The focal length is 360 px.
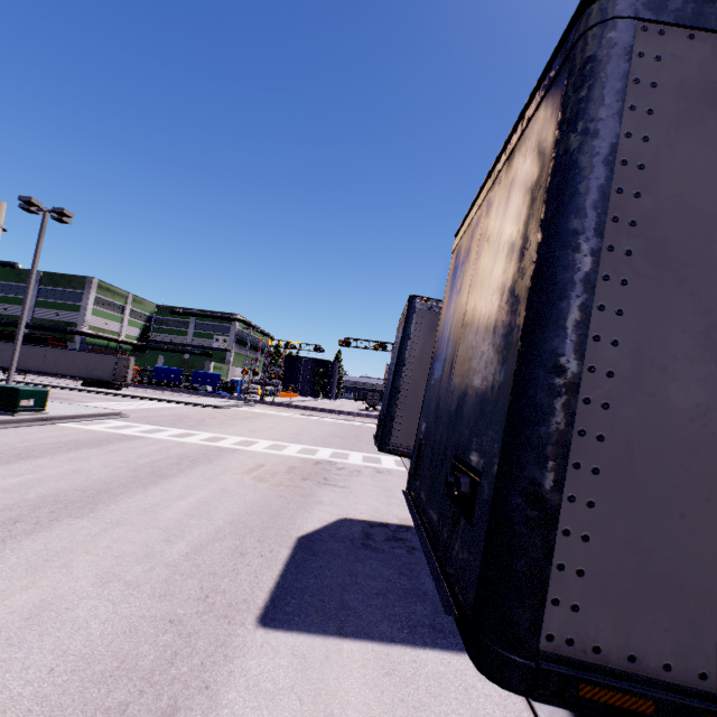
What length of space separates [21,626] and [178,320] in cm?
7313

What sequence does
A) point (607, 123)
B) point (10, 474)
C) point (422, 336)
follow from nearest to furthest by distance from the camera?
point (607, 123)
point (422, 336)
point (10, 474)

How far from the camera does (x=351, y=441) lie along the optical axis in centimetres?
2053

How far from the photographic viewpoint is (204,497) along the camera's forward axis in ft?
26.5

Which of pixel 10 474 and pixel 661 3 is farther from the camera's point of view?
pixel 10 474

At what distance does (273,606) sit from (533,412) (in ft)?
14.9

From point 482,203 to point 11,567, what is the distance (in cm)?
693

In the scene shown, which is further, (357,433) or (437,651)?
(357,433)

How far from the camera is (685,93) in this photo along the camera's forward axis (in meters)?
1.45

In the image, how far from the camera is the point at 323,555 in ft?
19.7

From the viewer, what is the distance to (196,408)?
1159 inches

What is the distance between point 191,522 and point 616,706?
23.0ft

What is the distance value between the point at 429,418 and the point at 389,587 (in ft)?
11.2

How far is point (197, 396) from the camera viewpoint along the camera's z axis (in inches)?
1661

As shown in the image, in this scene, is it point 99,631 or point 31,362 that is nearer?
point 99,631

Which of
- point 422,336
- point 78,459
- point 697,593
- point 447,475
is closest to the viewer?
point 697,593

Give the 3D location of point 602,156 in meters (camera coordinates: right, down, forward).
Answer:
(0.97, -0.81, 1.43)

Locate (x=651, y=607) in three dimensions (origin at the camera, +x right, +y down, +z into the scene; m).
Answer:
(1.02, 0.87, 1.25)

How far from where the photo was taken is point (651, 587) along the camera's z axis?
4.13 feet

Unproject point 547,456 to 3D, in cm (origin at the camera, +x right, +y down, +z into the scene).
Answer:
(69, 36, 132)

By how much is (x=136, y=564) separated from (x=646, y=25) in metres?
7.02

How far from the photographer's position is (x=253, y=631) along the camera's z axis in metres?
3.96

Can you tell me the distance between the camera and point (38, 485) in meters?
7.58
